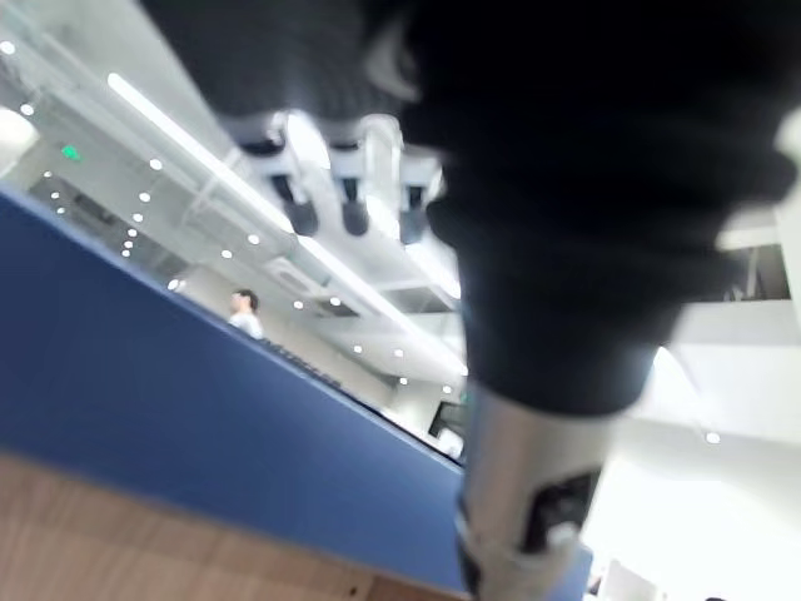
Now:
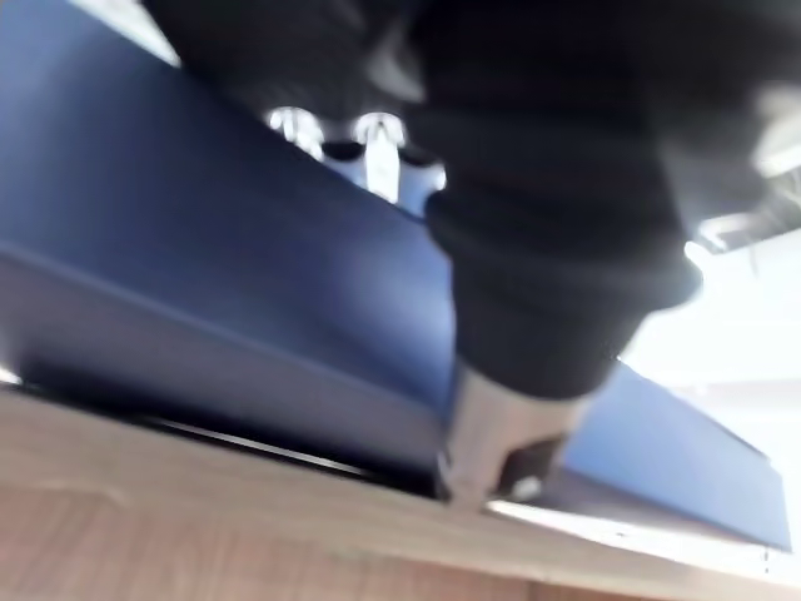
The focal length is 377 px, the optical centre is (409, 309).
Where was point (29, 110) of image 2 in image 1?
out of view
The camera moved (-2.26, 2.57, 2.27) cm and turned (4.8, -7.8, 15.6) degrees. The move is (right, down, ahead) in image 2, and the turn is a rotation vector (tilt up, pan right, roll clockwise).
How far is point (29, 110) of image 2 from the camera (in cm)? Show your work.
In image 1: out of view, so can't triangulate
Estimated depth ≈ 6.2 cm
